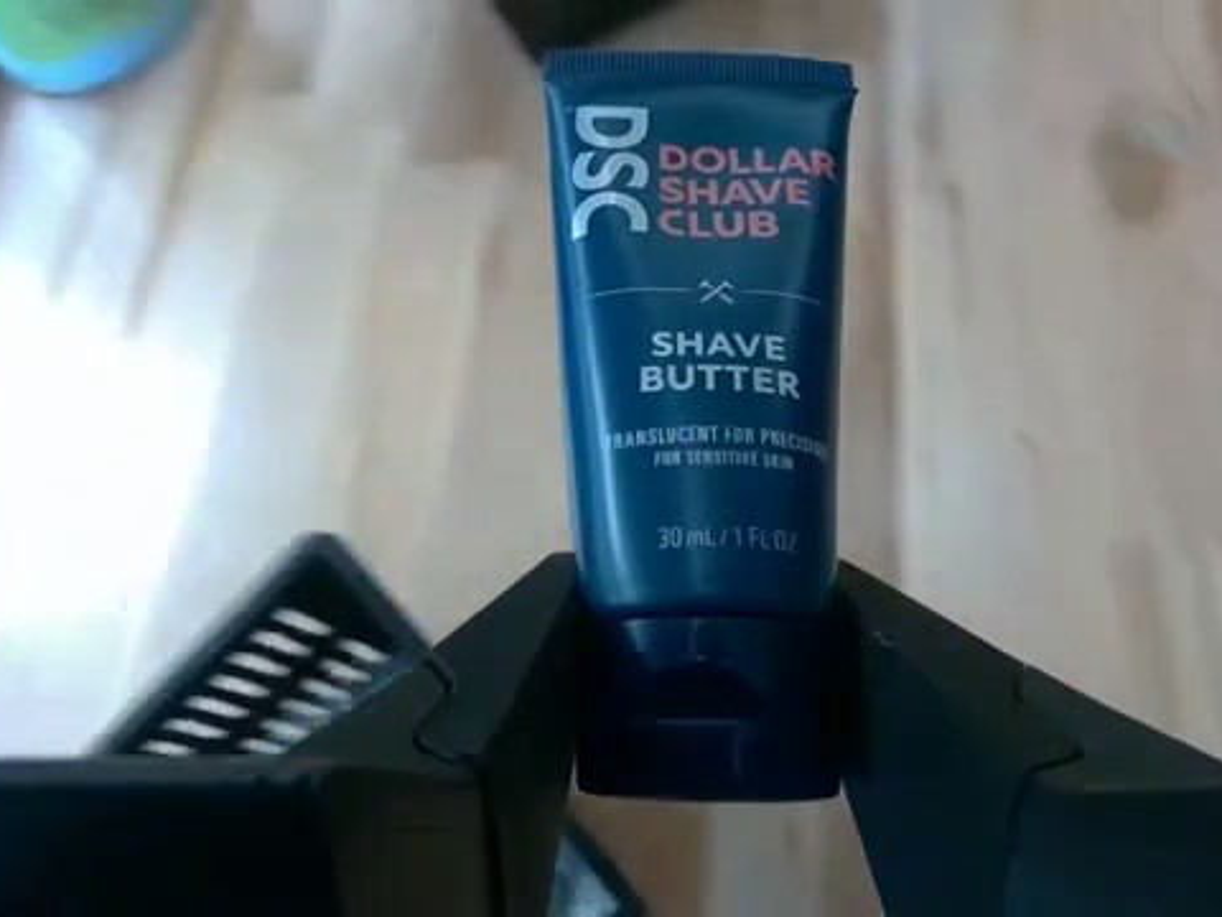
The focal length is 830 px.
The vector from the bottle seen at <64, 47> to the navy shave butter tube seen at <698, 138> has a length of 36 centimeters.
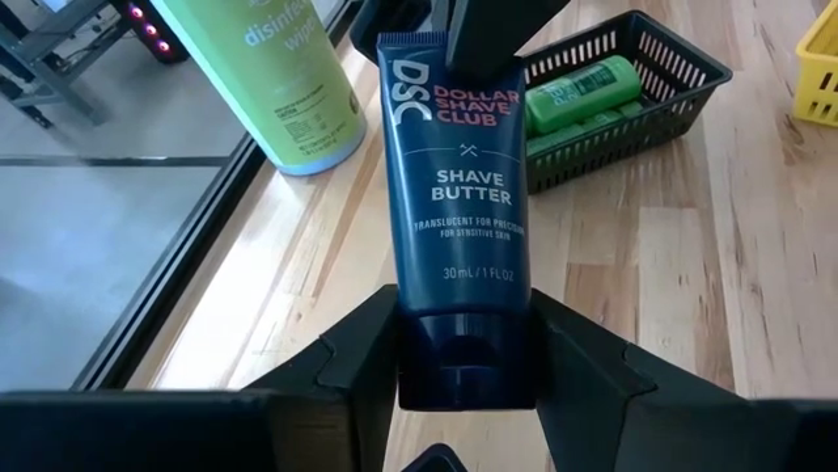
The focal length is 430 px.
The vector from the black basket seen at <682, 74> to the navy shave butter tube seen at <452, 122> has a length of 29 centimeters.
